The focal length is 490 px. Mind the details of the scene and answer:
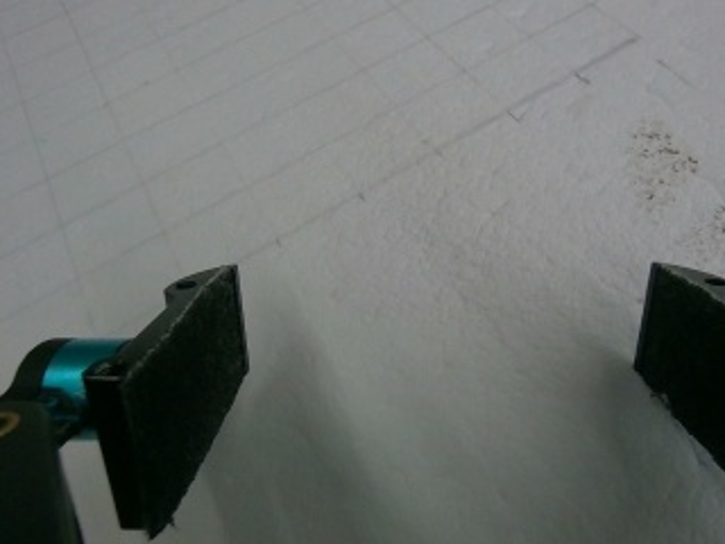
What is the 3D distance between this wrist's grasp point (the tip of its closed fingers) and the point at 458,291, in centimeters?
0.8

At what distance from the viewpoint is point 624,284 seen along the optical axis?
4.19 inches

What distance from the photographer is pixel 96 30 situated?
182mm

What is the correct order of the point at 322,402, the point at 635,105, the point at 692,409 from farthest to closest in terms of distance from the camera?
1. the point at 635,105
2. the point at 322,402
3. the point at 692,409

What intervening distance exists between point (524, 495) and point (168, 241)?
10.4 centimetres

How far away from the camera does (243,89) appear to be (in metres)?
0.156

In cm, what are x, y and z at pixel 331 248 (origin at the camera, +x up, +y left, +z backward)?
(0.6, 0.7, -12.3)

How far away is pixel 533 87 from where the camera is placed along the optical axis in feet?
0.452

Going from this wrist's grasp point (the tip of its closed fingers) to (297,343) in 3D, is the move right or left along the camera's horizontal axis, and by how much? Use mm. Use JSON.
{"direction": "left", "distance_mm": 29}

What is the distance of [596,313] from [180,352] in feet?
0.275

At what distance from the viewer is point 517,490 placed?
0.091 m

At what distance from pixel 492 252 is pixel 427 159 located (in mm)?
33

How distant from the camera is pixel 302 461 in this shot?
0.100 metres

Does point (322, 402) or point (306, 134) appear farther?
point (306, 134)

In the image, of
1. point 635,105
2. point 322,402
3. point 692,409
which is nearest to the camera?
point 692,409

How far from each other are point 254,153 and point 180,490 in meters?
0.096

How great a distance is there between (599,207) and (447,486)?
74 millimetres

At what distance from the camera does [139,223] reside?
0.448ft

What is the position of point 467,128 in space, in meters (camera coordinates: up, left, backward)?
(0.040, -0.029, -0.135)

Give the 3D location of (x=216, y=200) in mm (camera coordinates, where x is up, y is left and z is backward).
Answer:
(19, 40, -136)

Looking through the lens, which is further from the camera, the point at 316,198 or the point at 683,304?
the point at 316,198

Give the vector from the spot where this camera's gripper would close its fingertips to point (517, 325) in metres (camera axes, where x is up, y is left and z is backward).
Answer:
(-0.003, -0.019, 0.006)

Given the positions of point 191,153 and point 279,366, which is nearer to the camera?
point 279,366

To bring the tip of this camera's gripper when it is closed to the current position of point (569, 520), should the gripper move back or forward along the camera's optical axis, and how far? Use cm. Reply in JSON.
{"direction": "back", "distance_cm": 2.4}

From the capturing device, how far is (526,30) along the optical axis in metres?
0.149

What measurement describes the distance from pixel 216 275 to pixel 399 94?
86mm

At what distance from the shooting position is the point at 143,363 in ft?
0.212
